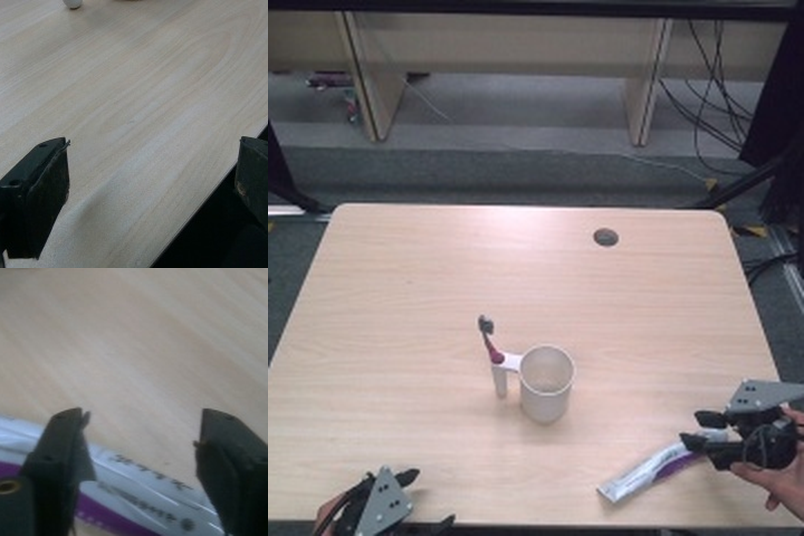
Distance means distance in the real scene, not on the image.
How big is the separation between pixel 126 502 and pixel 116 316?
120 millimetres

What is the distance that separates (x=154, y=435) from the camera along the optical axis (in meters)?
0.165

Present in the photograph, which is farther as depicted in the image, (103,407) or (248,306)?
(248,306)

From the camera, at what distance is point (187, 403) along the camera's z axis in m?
0.173

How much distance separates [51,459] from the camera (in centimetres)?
7.2

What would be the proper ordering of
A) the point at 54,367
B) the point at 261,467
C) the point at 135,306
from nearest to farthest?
the point at 261,467, the point at 54,367, the point at 135,306

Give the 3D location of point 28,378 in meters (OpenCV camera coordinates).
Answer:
(-0.063, -0.014, 0.183)

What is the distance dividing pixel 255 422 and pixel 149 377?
0.061 m

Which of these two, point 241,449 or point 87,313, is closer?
point 241,449

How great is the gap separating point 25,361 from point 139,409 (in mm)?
77

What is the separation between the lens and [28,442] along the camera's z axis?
130 mm

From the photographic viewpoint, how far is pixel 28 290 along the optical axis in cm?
21.4

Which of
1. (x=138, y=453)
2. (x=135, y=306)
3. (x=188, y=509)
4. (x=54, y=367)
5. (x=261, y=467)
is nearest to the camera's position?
(x=261, y=467)

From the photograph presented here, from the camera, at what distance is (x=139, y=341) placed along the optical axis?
193 mm

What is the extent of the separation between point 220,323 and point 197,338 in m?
0.018

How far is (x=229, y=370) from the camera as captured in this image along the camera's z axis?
18.2 centimetres

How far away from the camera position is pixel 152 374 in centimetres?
18.2

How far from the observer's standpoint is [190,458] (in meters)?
0.159

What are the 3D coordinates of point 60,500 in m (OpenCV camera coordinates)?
(-0.017, 0.023, 0.071)

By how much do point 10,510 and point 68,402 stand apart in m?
0.119

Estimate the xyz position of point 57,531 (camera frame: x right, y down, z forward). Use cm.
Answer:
(-1.8, 3.0, 7.1)

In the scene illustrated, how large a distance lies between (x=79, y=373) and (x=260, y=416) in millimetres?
102
